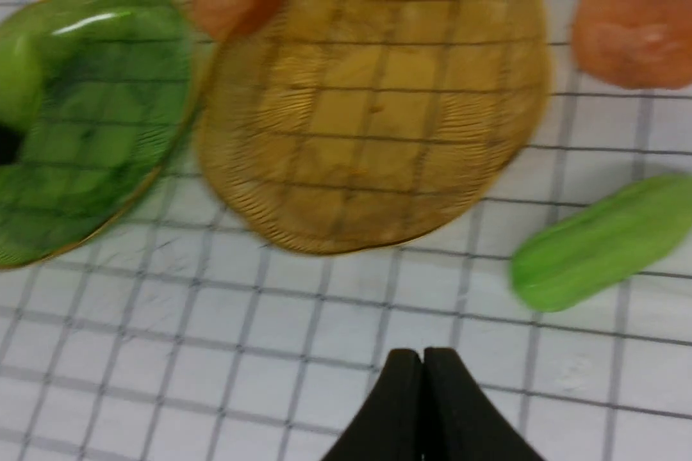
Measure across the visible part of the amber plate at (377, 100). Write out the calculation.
Physical size ≈ 24.7 cm
Edge pixels: (198, 127), (535, 127)
Apparent size = 535 − 198 = 337 px
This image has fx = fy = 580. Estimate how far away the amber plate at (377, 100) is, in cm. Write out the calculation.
Distance = focal length × physical size / apparent size = 580 × 24.7 / 337 = 42.5 cm
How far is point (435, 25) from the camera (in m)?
0.443
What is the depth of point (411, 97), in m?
0.433
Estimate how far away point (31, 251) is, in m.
0.452
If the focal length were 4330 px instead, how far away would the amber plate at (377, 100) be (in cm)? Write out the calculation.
Distance = focal length × physical size / apparent size = 4330 × 24.7 / 337 = 317.4 cm
